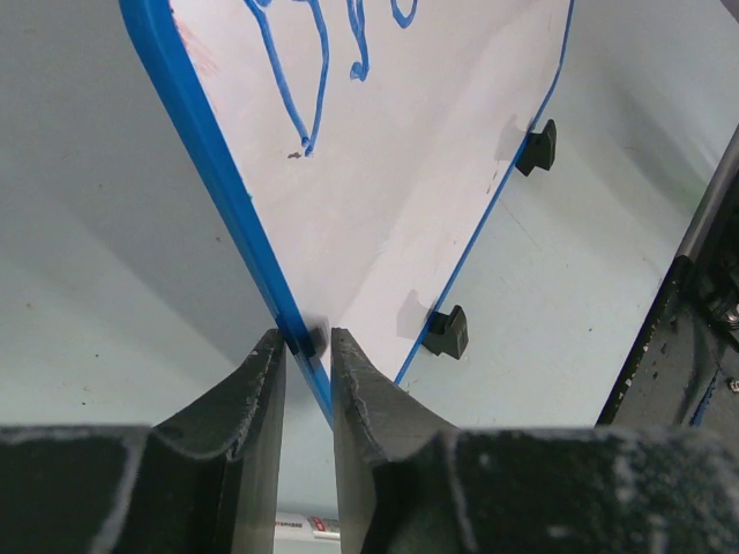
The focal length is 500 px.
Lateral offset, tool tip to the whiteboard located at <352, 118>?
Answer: right by 1.2 centimeters
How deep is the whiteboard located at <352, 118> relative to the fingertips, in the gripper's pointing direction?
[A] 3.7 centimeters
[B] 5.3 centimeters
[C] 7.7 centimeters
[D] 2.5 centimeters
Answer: [A] 3.7 centimeters
